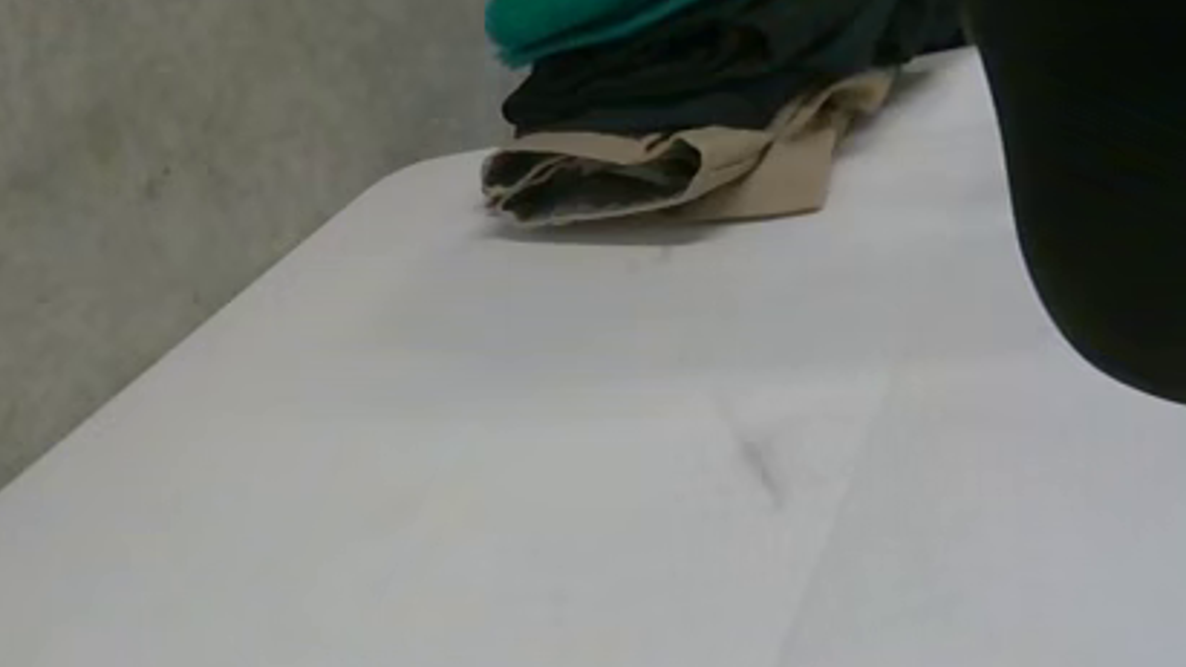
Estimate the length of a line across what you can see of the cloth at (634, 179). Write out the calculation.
Physical span ≈ 22.0 cm
Edge pixels: (487, 207), (836, 142)
Apparent span = √((836 − 487)² + (207 − 142)²) = 355 px
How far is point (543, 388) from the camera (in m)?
0.539
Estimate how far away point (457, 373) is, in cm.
59.2
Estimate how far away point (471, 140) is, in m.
1.134
